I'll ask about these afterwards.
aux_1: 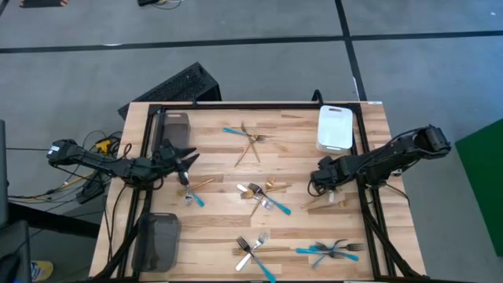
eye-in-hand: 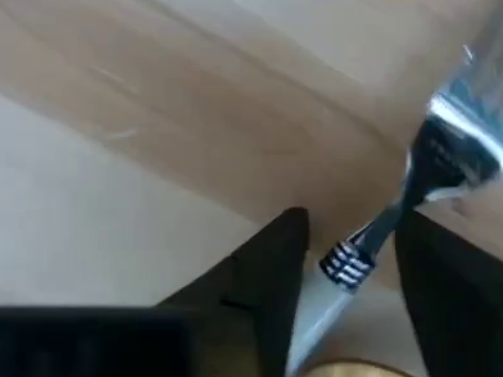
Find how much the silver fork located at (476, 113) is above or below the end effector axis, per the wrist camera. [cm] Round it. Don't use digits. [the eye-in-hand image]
up three centimetres
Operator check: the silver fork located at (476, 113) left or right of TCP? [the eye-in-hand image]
right
